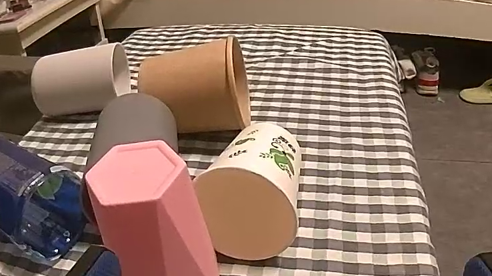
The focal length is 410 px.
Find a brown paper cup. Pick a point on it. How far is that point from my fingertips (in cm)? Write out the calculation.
Where the fingertips would meet: at (296, 246), depth ≈ 12.9 cm
Brown paper cup: at (195, 92), depth ≈ 32.8 cm
Forward = object depth − fingertip depth = 32.8 − 12.9 = 19.9 cm
Right of the fingertips ≈ -8.1 cm
Down from the fingertips ≈ -7.0 cm
Total distance = √(forward² + right² + down²) = √(19.9² + (-8.1)² + (-7.0)²) = 22.6 cm
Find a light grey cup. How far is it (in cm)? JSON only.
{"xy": [75, 86], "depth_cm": 37.4}
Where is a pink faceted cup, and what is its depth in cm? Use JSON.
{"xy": [155, 225], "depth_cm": 17.9}
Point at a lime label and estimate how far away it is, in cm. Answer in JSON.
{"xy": [21, 192], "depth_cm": 21.4}
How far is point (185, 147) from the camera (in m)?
0.36
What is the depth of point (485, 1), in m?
1.23
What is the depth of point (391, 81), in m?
0.46
